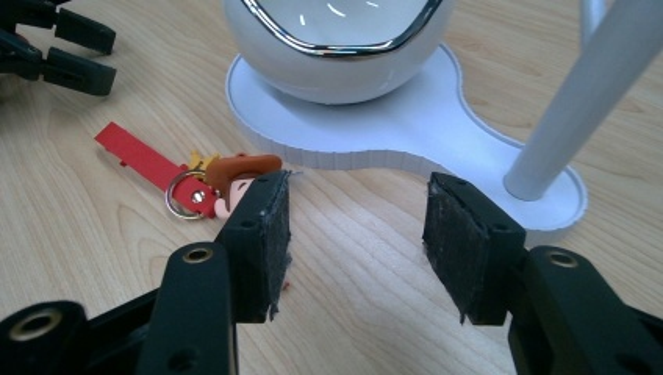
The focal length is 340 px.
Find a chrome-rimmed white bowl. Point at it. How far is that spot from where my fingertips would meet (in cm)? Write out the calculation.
Where the fingertips would meet: at (357, 207), depth ≈ 11.2 cm
Chrome-rimmed white bowl: at (335, 50), depth ≈ 16.3 cm
Ahead = object depth - fingertip depth = 16.3 - 11.2 = 5.1 cm
Right of the fingertips ≈ -0.7 cm
Down from the fingertips ≈ -7.2 cm
Total distance = √(ahead² + right² + down²) = √(5.1² + (-0.7)² + (-7.2)²) = 8.9 cm
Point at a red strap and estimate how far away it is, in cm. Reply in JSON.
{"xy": [160, 171], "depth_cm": 20.0}
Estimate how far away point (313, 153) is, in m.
0.201
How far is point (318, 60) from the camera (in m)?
0.165
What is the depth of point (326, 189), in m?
0.198
